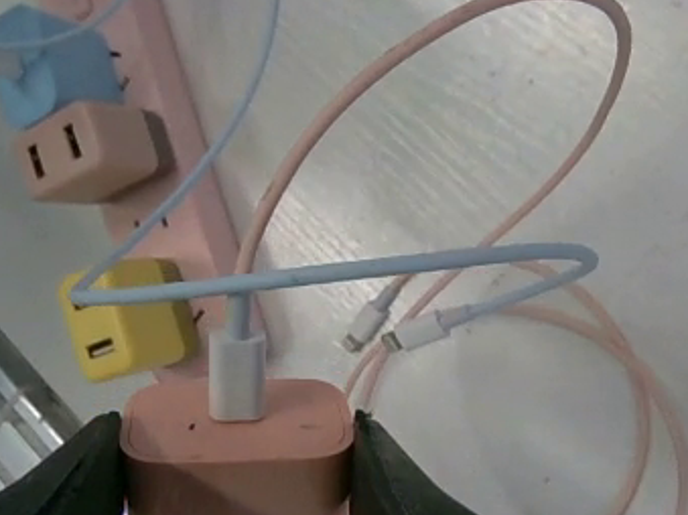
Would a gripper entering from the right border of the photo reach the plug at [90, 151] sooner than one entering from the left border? no
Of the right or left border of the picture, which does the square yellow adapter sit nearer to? left
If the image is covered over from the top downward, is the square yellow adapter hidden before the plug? no
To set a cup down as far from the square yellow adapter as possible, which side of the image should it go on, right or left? right
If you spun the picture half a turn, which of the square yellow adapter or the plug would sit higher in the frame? the square yellow adapter
